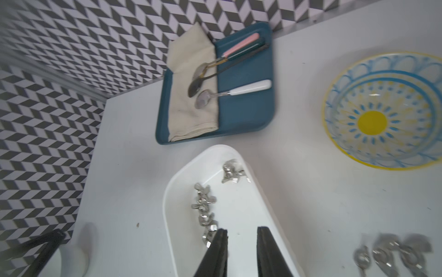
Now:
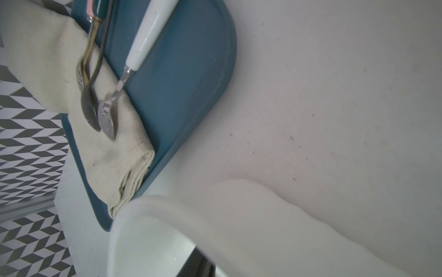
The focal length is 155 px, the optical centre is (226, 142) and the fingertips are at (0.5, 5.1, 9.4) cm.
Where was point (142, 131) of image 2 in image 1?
[217, 117]
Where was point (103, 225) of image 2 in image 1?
[157, 139]
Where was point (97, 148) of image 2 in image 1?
[184, 103]
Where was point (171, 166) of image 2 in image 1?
[220, 138]
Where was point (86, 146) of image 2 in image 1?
[177, 98]
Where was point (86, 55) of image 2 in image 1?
[209, 65]
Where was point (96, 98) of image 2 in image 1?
[201, 85]
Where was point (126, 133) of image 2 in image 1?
[210, 113]
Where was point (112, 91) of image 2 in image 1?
[213, 91]
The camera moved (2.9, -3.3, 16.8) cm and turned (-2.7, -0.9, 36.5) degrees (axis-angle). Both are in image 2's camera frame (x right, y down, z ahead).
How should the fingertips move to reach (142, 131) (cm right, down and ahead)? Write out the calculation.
Match in image 1: (217, 117)
Lens distortion: small
Corrected for the turn = (217, 117) rotated by (2.7, 0.9, -36.5) degrees = (204, 120)
Disparity in x = 204 - 142 = 62 px
Pixels from centre = 204 - 226 = -22 px
Depth = (focal length * move right - pixels from centre * move ahead) / disparity = (155 * 2.9 - (-22) * 16.8) / 62 = (449.5 - (-369.6)) / 62 = 819.1 / 62 = 13.2 cm
Right of the camera = (x - centre x) * depth / focal length = (142 - 226) * 13.2 / 155 = -7.2 cm
Down from the camera = (y - centre y) * depth / focal length = (131 - 142) * 13.2 / 155 = -0.9 cm
From the fingertips = (right, down, depth) - fingertips = (-7.2, -0.9, 13.2) - (0.5, 5.1, 9.4) = (-7.7, -6.0, 3.8) cm
Between the fingers? no
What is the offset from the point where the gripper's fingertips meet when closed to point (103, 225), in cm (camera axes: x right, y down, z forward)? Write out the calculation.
Match in image 1: (157, 139)
Lens distortion: small
Corrected for the turn = (157, 139) rotated by (2.7, 0.9, -36.5) degrees = (169, 173)
Disparity in x = 169 - 103 = 66 px
Pixels from centre = 169 - 226 = -57 px
Depth = (focal length * move right - pixels from centre * move ahead) / disparity = (155 * 2.9 - (-57) * 16.8) / 66 = (449.5 - (-957.6)) / 66 = 1407.1 / 66 = 21.3 cm
Right of the camera: about -17.0 cm
Down from the camera: about 10.7 cm
From the fingertips = (right, down, depth) - fingertips = (-17.0, 10.7, 21.3) - (0.5, 5.1, 9.4) = (-17.5, 5.6, 11.9) cm
Between the fingers? no
